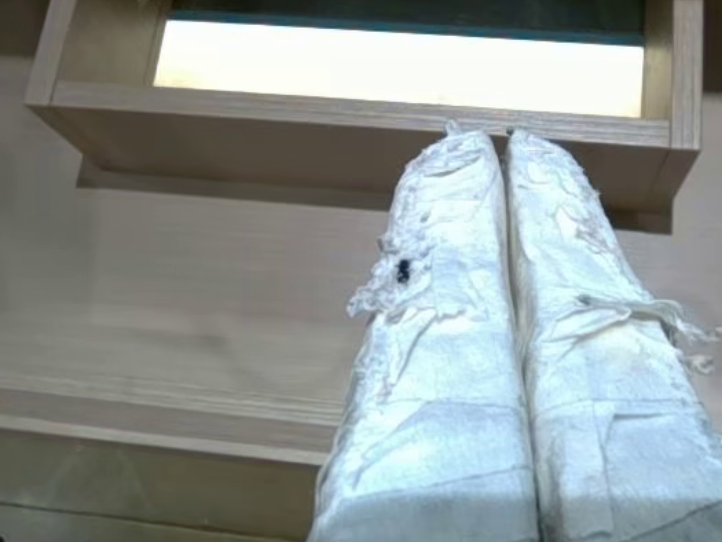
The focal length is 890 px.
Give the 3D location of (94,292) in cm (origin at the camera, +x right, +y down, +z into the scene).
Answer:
(-18.2, 1.3, 62.7)

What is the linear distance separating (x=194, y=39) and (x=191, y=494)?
402 mm

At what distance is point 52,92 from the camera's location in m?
0.55

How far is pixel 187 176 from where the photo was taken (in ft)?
2.08

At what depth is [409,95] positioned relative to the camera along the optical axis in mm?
666

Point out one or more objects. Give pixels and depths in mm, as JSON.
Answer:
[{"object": "drawer", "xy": [88, 266], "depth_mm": 633}, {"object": "cut-out", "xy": [363, 116], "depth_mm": 511}]

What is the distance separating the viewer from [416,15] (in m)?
0.69

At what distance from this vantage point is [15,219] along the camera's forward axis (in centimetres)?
65.1

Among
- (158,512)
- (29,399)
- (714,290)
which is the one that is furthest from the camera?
(158,512)

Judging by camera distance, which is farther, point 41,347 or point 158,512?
point 158,512

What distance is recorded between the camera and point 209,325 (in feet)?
2.00

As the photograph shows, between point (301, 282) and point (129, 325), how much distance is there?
0.396 feet

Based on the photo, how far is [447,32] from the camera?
679 mm

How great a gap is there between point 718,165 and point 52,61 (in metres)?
0.44

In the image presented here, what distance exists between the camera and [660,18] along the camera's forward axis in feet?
1.81

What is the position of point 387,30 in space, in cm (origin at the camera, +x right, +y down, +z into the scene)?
(2.2, -19.0, 68.8)

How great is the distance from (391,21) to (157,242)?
250 millimetres

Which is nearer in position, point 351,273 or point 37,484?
point 351,273
